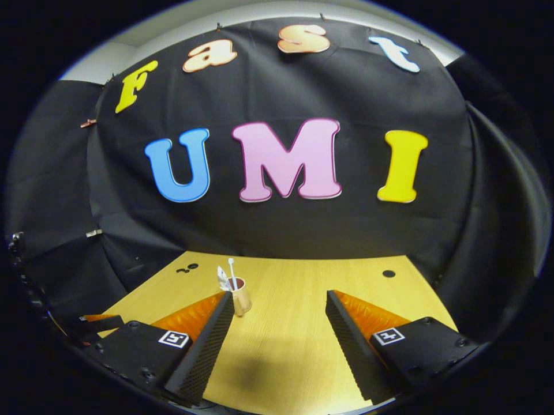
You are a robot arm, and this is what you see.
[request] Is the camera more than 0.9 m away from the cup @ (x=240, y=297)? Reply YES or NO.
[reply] NO
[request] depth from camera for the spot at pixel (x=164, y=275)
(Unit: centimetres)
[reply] 66 cm
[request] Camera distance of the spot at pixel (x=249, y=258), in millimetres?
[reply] 831 mm
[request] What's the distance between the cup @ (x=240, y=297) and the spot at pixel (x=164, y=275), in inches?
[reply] 18 in
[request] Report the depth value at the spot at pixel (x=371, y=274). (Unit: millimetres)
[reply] 607 mm
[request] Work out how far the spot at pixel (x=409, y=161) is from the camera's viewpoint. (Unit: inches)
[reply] 20 in
